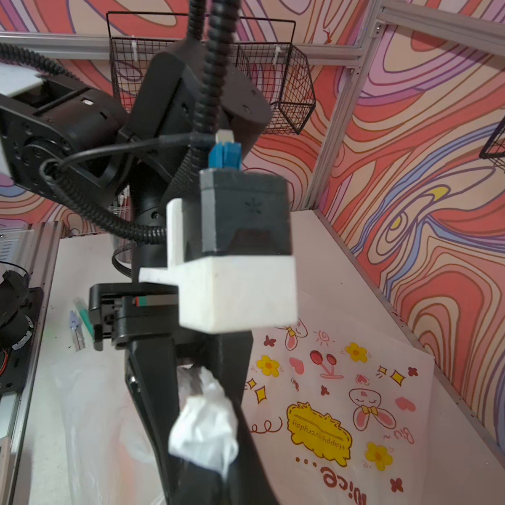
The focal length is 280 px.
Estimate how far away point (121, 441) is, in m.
0.416
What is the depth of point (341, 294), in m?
0.651
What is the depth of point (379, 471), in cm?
41.7
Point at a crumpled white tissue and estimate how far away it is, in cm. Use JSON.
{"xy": [203, 429], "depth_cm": 7.7}
